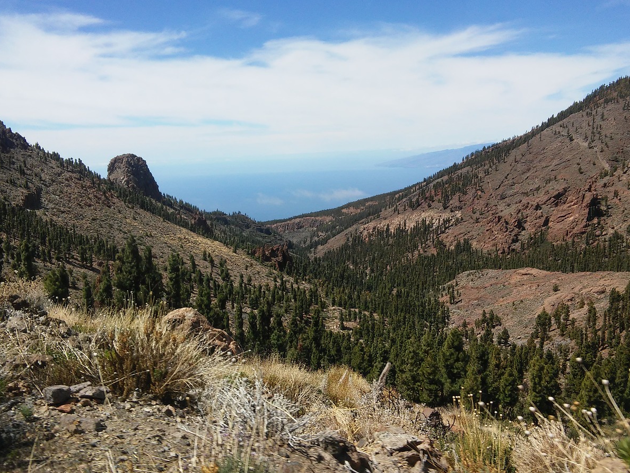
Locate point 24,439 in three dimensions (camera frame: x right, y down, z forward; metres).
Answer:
(-2.07, 1.45, 2.52)

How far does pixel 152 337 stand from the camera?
4.16 metres

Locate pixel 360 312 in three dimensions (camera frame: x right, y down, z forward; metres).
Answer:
(8.09, 13.81, 65.16)

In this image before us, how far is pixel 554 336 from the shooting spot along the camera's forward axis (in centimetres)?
5076

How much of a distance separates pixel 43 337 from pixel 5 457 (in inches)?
101

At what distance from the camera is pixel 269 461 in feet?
8.18

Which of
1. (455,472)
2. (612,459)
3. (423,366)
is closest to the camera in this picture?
(612,459)

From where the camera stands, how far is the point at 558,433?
10.7 ft

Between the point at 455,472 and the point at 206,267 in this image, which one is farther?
the point at 206,267

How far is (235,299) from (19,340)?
45.7m

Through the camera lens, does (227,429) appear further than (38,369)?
No

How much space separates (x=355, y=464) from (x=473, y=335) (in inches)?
2422

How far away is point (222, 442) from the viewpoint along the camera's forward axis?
2.59 meters

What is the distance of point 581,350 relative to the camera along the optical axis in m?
37.7

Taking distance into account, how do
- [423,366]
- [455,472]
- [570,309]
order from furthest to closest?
[570,309] → [423,366] → [455,472]

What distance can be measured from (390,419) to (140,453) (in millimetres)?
3424

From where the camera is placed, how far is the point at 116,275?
27.3 metres

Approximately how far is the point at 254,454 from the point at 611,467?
2394mm

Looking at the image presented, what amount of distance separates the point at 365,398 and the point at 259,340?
30435 mm

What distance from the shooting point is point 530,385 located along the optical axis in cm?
2693

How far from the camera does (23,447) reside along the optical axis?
96.7 inches

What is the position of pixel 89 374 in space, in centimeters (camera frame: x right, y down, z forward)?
(-241, 148, 380)

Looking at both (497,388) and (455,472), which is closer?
(455,472)
